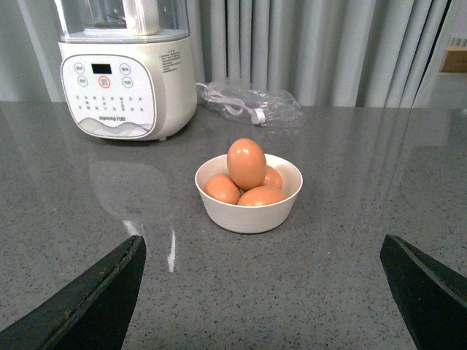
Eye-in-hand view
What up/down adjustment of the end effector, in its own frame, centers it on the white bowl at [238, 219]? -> Down by 0.110 m
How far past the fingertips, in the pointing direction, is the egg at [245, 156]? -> 0.197 m
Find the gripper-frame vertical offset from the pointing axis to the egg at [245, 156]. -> Down by 0.061 m
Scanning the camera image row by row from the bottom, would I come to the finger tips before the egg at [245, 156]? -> Yes
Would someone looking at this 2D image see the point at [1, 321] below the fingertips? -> Yes
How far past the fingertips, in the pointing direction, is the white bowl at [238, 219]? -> 0.155 m
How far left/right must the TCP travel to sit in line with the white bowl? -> Left by 0.004 m
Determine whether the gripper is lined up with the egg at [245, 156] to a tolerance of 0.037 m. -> No
